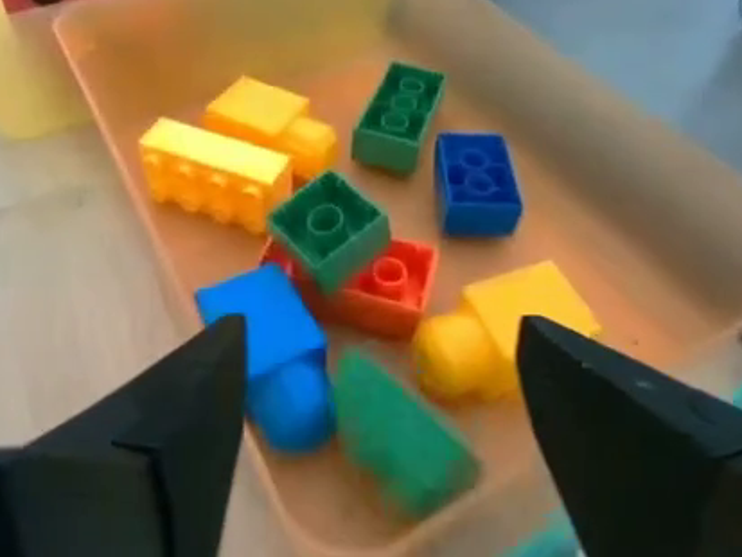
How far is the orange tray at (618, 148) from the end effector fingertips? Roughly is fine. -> about 18 centimetres
